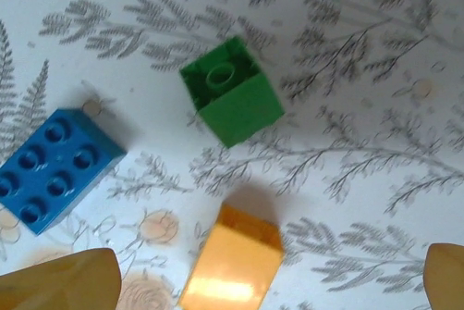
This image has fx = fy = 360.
To extend this photo's scene beyond the dark blue lego at (64, 159), continuing away from the gripper, should I add canvas on the left or right edge? Format: JSON Answer: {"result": "left"}
After swapping the green brick at (236, 102) with the dark blue lego at (64, 159), is the dark blue lego at (64, 159) on the left or right side of the green brick at (236, 102), as seen by the camera? Format: JSON Answer: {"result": "right"}
In OpenGL-style texture coordinates with v = 0 at the bottom of the image, which has the smaller v, the dark blue lego at (64, 159) or the green brick at (236, 102)? Format: JSON Answer: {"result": "the dark blue lego"}
In top-left-origin pixel coordinates, is the y of the green brick at (236, 102) minus the y of the dark blue lego at (64, 159) positive or negative? Format: JSON Answer: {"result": "negative"}
